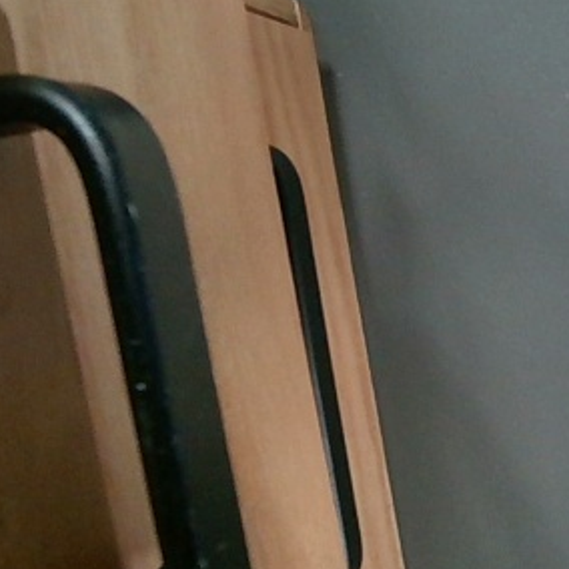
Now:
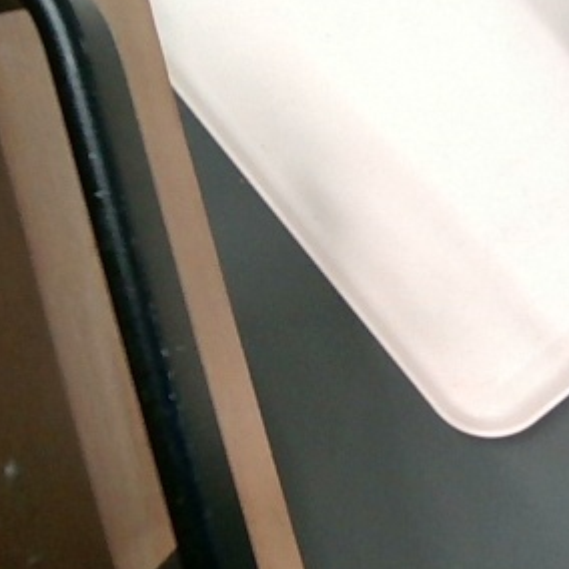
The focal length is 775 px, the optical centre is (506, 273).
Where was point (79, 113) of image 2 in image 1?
moved
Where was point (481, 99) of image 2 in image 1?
out of view
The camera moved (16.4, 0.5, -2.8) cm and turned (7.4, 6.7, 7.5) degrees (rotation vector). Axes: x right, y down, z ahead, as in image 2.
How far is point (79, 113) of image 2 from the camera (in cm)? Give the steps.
Match in image 1: it moved, so can't triangulate
Depth ≈ 11.8 cm
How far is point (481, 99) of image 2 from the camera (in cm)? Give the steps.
Match in image 1: out of view, so can't triangulate
Depth ≈ 38.9 cm
